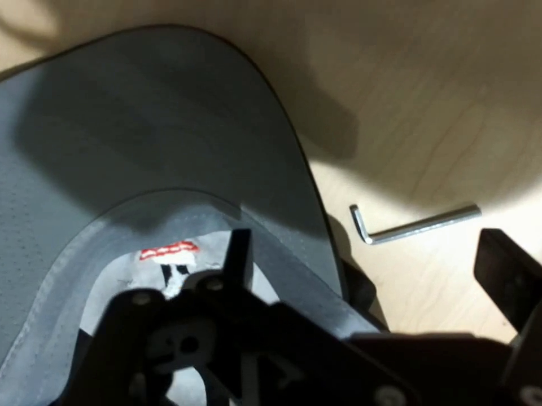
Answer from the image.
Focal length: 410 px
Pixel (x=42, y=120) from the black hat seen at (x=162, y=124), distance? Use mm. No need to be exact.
approx. 52 millimeters
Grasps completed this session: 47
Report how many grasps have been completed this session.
47 grasps have been completed this session.
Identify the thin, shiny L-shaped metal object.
It is a hex key, also called an Allen key.
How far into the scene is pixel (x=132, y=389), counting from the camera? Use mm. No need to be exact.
approx. 81 millimeters
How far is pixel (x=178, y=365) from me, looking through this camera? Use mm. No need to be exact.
approx. 116 millimeters
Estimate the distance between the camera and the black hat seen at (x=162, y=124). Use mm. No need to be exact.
approx. 177 millimeters
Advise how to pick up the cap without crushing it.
Pinch the brim's edge gently.
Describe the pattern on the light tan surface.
The surface has a fine wood grain pattern.
